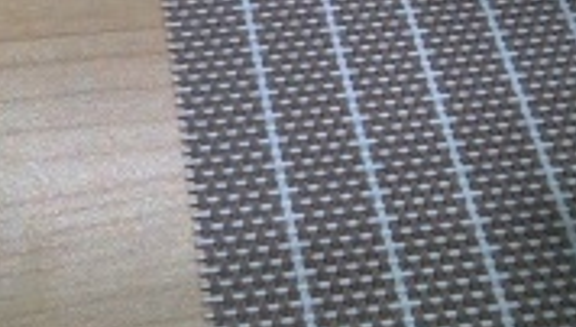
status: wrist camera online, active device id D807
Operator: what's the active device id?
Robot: the active device id is D807.
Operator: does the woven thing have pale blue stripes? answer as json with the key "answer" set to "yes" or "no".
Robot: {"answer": "yes"}
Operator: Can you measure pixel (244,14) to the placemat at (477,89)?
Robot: 3.9 cm
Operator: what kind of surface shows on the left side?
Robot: a light wooden surface
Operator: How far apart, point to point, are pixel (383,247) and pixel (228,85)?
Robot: 3.4 cm
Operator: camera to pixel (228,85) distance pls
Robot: 11.1 cm
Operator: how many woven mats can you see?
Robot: there's one woven mat.
